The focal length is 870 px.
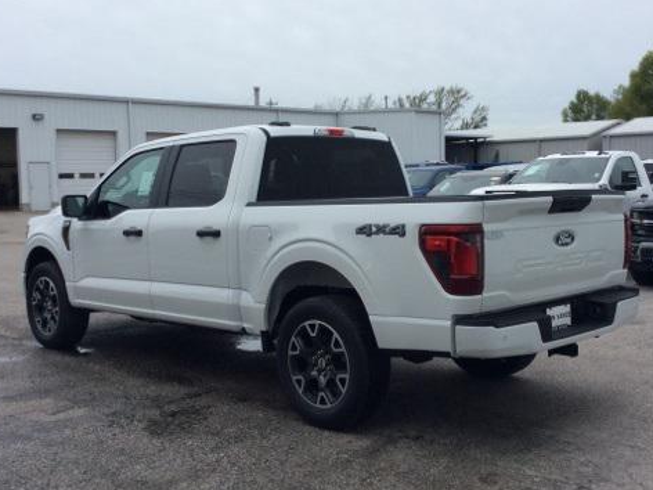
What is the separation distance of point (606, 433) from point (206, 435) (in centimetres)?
254

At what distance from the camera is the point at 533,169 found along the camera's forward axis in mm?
14637

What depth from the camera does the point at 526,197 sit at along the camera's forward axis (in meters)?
5.17

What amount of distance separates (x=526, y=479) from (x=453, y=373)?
2.44 metres

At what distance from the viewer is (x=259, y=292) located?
6.00 m

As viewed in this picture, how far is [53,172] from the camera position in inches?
1193

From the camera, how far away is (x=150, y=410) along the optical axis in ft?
20.3

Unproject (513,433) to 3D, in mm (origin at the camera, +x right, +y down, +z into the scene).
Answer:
(1191, 1199, 5539)

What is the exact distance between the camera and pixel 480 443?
5.37m

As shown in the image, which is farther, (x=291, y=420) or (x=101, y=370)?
(x=101, y=370)

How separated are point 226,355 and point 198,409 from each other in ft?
6.05

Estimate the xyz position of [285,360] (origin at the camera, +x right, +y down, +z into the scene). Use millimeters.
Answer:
(-273, 772, 5838)

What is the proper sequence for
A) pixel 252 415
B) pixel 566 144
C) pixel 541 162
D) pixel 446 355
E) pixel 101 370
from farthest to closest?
pixel 566 144 → pixel 541 162 → pixel 101 370 → pixel 252 415 → pixel 446 355

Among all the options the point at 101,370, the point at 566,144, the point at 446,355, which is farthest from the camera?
the point at 566,144

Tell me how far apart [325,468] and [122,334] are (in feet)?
15.5

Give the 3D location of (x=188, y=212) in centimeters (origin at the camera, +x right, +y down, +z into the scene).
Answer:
(-104, -25, 659)

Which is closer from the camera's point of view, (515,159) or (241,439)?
(241,439)

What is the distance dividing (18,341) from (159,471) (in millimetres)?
4364

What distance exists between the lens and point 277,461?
16.7 ft

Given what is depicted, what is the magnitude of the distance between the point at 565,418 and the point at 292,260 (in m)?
2.12

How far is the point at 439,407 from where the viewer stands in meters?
6.16

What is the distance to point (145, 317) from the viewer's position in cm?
714

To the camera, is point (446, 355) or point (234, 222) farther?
point (234, 222)
